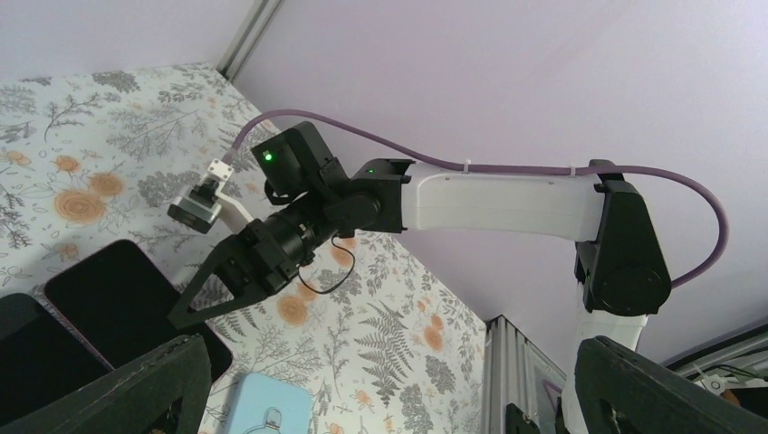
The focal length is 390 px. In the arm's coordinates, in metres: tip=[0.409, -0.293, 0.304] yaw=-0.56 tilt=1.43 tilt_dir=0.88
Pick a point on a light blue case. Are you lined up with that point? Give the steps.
Light blue case: at (270, 410)
Spot straight below the gripper: below the picture
Offset right in the picture ≈ 0.084 m
Offset up in the picture ≈ 0.127 m
Picture right, in the arm's axes = (cos(yaw), sin(yaw)) = (cos(-0.56), sin(-0.56)) = (0.847, -0.531)
Picture up, in the arm's axes = (-sin(yaw), cos(yaw)) = (0.531, 0.847)
Move = offset right × picture right + offset up × picture up = 0.084 × (0.847, -0.531) + 0.127 × (0.531, 0.847) = (0.139, 0.063) m
New position = tip + move = (0.409, -0.293) + (0.139, 0.063) = (0.548, -0.230) m
Length of the move = √(0.139² + 0.063²) = 0.153 m
Lined up (within 0.02 m)? 0.153 ≥ 0.02, so no
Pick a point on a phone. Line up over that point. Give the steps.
Phone: at (113, 294)
Spot straight below the gripper: below the picture
Offset right in the picture ≈ -0.081 m
Offset up in the picture ≈ 0.165 m
Picture right, in the arm's axes = (cos(yaw), sin(yaw)) = (cos(-0.56), sin(-0.56)) = (0.847, -0.531)
Picture up, in the arm's axes = (-sin(yaw), cos(yaw)) = (0.531, 0.847)
Move = offset right × picture right + offset up × picture up = -0.081 × (0.847, -0.531) + 0.165 × (0.531, 0.847) = (0.019, 0.183) m
New position = tip + move = (0.409, -0.293) + (0.019, 0.183) = (0.428, -0.110) m
Length of the move = √(0.019² + 0.183²) = 0.184 m
Lined up already (within 0.02 m)? 0.184 ≥ 0.02, so no
